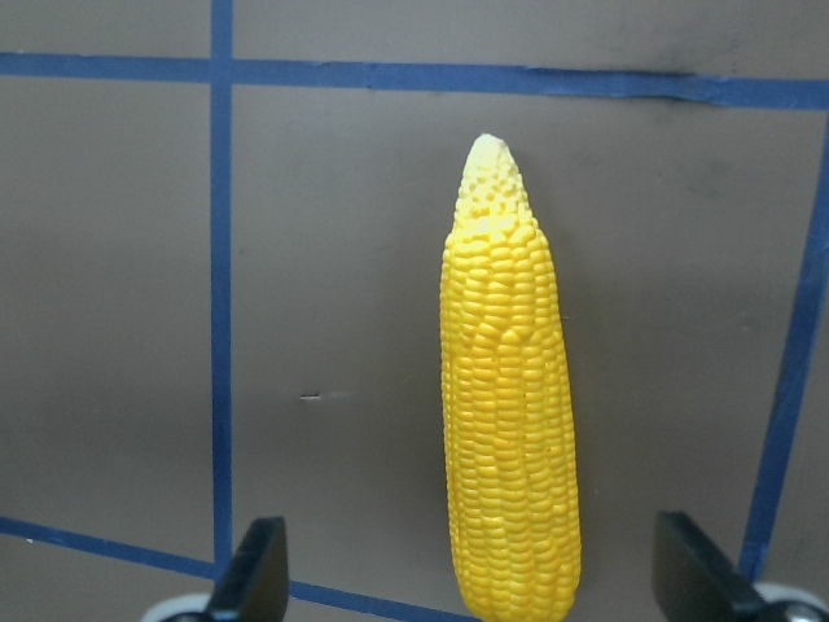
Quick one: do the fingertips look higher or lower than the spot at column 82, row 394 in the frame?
In the frame, the fingertips appear lower than the spot at column 82, row 394.

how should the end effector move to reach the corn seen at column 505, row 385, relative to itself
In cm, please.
Shift 1.8 centimetres to the right, 2.8 centimetres up and 4.9 centimetres forward.

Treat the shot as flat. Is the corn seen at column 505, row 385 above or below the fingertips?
The corn seen at column 505, row 385 appears above the fingertips in the shot.

